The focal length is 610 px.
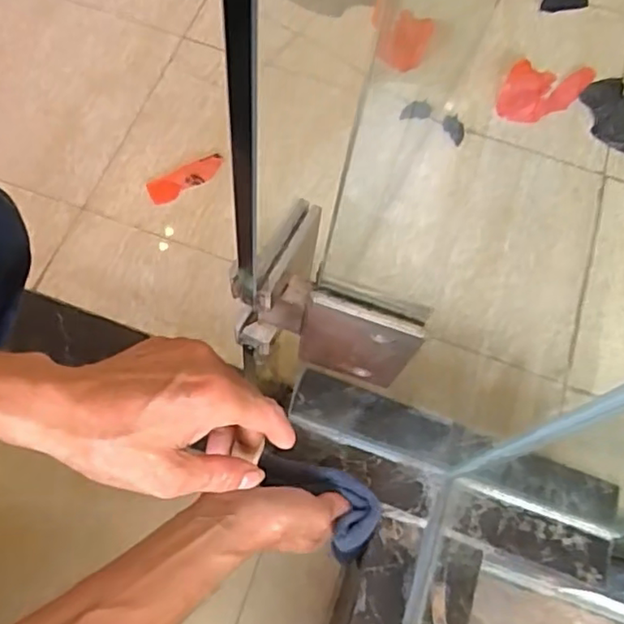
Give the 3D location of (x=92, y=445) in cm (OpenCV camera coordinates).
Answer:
(-10.9, 6.6, 30.2)

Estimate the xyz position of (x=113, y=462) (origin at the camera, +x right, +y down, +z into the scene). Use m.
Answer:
(-0.099, 0.075, 0.305)

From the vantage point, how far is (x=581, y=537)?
1.694 ft

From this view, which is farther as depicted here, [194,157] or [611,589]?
[194,157]

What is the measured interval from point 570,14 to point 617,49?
8.4 cm

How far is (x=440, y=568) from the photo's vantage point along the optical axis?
501 mm

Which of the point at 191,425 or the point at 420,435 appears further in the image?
the point at 420,435

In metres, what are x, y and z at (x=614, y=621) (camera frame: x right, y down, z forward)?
(0.297, 0.305, 0.618)

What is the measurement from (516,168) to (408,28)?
9.81 inches

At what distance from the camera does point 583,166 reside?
802 mm

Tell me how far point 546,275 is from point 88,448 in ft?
1.942

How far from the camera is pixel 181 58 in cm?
82.8

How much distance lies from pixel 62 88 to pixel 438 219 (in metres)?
0.525

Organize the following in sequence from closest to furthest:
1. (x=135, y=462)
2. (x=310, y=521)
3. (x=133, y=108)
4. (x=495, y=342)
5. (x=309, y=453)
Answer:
(x=135, y=462) < (x=310, y=521) < (x=309, y=453) < (x=495, y=342) < (x=133, y=108)

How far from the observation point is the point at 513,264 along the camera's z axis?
0.736m

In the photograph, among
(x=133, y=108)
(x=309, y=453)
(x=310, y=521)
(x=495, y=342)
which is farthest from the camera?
(x=133, y=108)

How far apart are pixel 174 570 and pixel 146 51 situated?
0.679m

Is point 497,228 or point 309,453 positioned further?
point 497,228

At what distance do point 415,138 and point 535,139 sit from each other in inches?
6.26

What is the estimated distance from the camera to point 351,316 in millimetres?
275

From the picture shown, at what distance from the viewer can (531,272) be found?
2.410 ft

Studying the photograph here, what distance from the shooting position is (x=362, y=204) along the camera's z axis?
2.491 feet

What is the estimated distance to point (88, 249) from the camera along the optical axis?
0.712m
